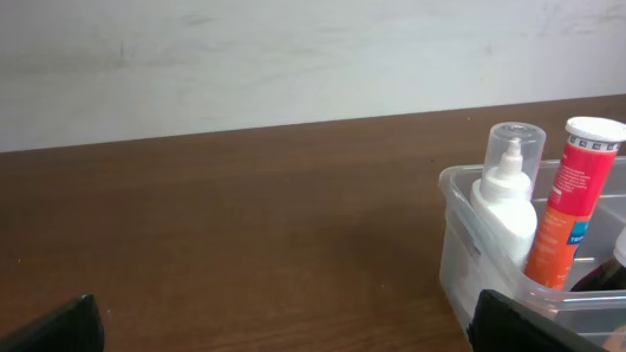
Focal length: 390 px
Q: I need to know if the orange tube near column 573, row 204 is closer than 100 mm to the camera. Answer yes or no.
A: No
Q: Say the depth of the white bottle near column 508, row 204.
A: 250 mm
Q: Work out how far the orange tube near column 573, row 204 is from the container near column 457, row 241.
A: 82 mm
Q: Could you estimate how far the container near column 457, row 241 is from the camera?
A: 288 mm
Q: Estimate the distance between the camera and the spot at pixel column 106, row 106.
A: 569 mm
